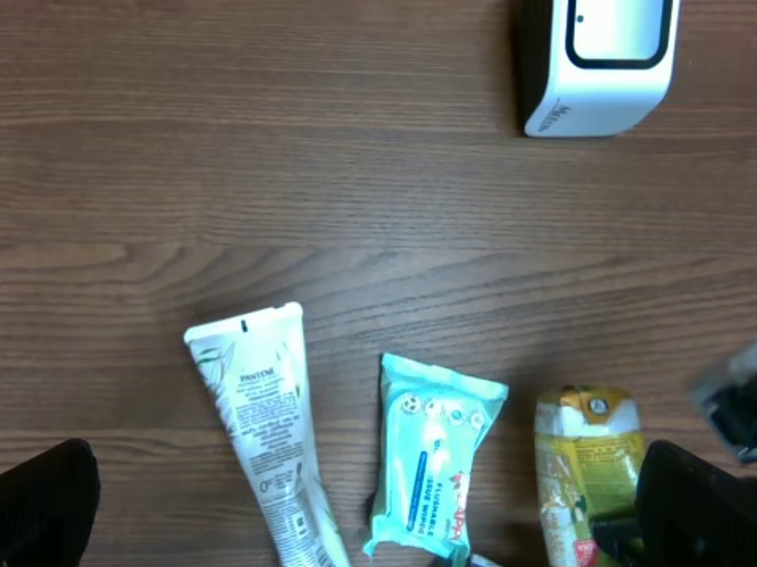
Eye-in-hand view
[INFO] jaw alignment to the white barcode scanner (millimeters; positive means right and down): +155, -67
[INFO] finger-to-packet at column 440, row 404 gap (millimeters): 256
[INFO] fingertip approach distance the white barcode scanner (millimeters): 301
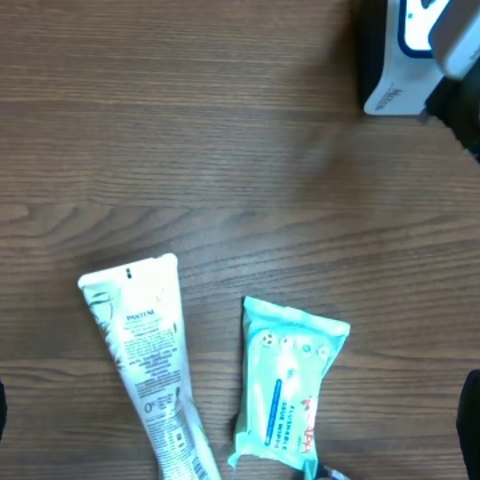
[INFO] finger-to-teal packet gap (millimeters): 260
[INFO] fingertip approach distance the tube at column 132, row 294 (millimeters): 209
